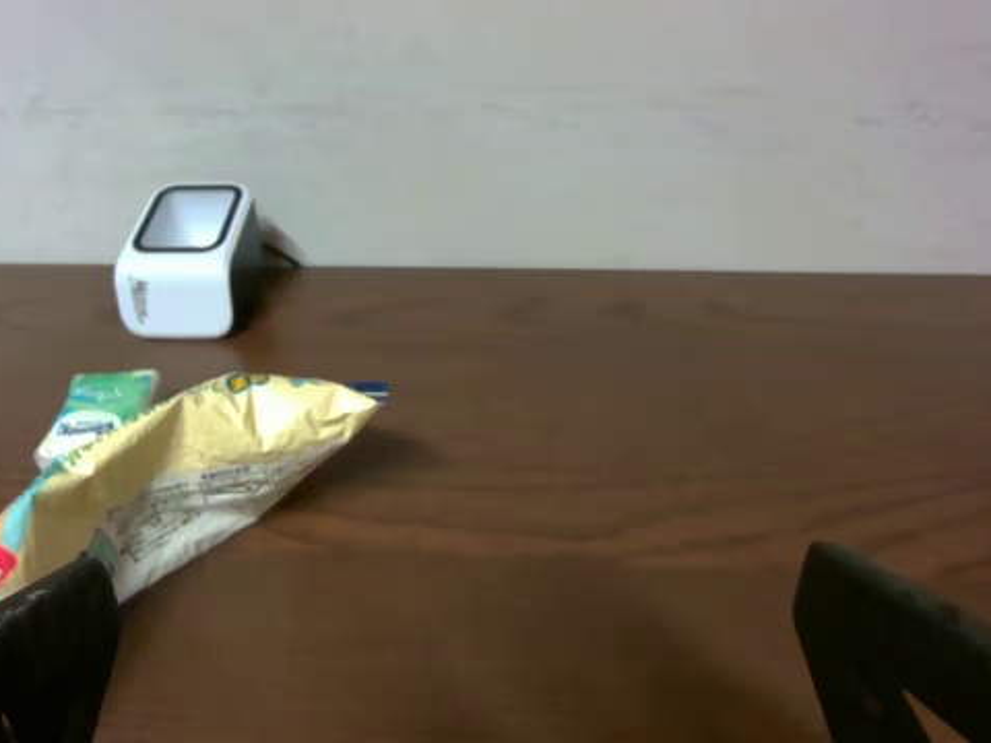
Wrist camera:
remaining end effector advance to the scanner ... 39.7 cm.
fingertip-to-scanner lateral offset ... Left: 18.7 cm.
